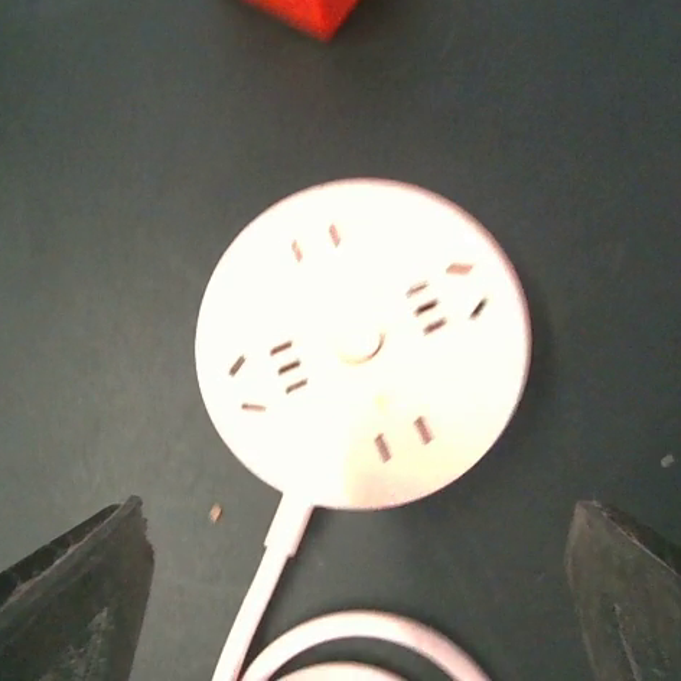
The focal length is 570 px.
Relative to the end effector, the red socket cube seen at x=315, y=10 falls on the left.
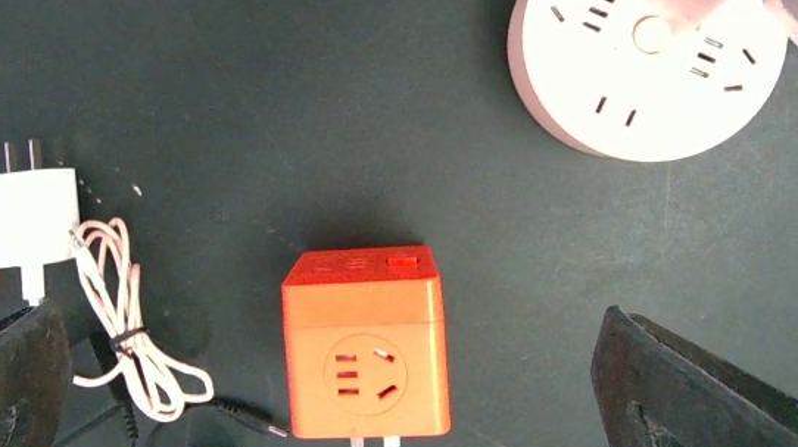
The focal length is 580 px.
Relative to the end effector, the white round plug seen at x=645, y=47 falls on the right.
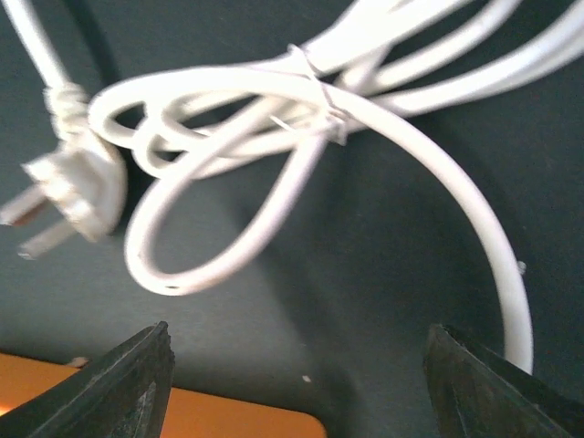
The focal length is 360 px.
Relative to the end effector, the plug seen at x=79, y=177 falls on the left.
